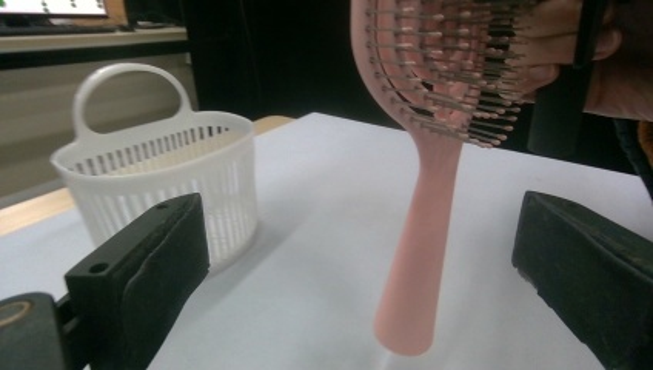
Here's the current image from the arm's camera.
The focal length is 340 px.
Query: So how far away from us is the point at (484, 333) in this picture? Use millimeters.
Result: 215 millimeters
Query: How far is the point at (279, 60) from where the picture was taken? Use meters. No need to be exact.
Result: 1.28 meters
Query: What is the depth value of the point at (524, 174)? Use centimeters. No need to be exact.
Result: 42 centimeters
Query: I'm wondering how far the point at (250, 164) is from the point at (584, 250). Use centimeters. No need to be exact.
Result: 23 centimeters
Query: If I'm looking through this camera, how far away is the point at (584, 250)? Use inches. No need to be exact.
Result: 3 inches
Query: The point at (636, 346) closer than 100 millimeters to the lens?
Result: yes
